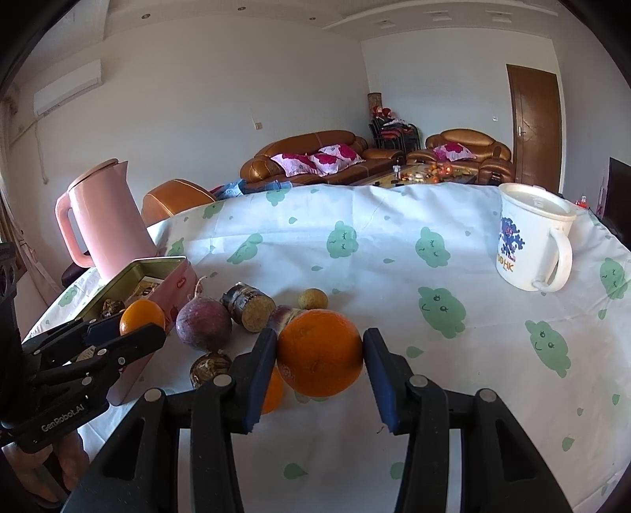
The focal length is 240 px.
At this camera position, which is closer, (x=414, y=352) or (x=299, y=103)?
(x=414, y=352)

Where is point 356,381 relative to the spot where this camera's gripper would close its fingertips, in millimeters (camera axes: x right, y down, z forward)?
(26, 42, 30)

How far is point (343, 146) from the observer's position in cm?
287.1

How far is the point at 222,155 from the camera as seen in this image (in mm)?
2330

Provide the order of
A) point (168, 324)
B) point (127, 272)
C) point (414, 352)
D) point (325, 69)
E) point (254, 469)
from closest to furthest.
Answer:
point (254, 469) → point (414, 352) → point (168, 324) → point (127, 272) → point (325, 69)

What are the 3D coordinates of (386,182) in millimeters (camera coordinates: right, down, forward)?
(514, -679, 1703)

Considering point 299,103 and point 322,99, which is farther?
point 322,99

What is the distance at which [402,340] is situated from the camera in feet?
0.594

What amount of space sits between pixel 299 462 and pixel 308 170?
2473 mm

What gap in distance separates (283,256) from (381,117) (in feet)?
13.563

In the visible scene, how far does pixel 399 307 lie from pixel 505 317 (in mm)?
108

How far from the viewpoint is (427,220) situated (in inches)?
11.68

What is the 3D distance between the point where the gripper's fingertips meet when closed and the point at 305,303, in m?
0.089

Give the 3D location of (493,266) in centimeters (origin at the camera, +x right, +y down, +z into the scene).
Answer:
(21.0, -0.7, 23.7)

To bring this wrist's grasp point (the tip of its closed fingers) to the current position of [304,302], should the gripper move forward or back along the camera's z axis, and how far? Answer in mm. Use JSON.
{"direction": "forward", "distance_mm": 89}

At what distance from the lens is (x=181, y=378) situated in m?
0.177

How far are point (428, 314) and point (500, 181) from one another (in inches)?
121.05

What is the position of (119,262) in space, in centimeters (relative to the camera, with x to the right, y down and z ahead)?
(-35.7, -1.7, 32.5)

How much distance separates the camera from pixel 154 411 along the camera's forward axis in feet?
0.177

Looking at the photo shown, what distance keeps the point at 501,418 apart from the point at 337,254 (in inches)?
10.60

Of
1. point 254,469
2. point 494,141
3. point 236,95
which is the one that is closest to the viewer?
point 254,469

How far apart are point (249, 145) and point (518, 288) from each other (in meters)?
2.952

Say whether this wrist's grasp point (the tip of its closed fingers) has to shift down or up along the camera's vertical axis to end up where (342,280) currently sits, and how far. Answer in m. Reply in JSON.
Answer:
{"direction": "up", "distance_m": 0.027}

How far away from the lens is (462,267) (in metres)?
0.246

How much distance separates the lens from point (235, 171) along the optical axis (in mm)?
2494

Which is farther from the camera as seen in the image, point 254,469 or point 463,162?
point 463,162

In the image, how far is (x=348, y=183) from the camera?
2400 mm
